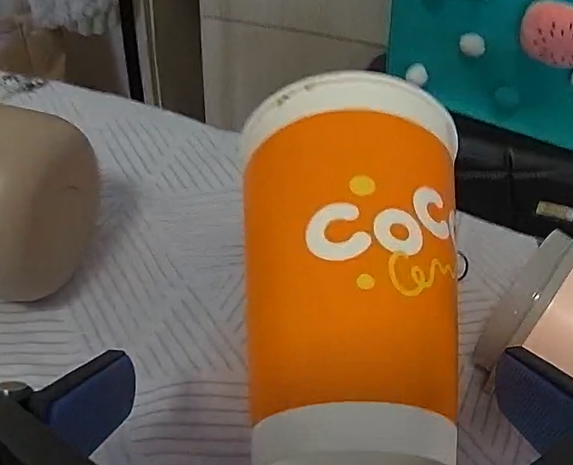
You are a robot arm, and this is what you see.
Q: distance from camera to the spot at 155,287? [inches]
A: 9.2 inches
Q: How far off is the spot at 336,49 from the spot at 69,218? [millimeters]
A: 672 millimeters
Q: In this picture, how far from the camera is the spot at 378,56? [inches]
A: 29.7 inches
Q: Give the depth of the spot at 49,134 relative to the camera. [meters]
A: 0.196 meters
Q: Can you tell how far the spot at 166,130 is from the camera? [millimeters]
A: 310 millimeters
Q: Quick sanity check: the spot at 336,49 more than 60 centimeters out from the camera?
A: yep
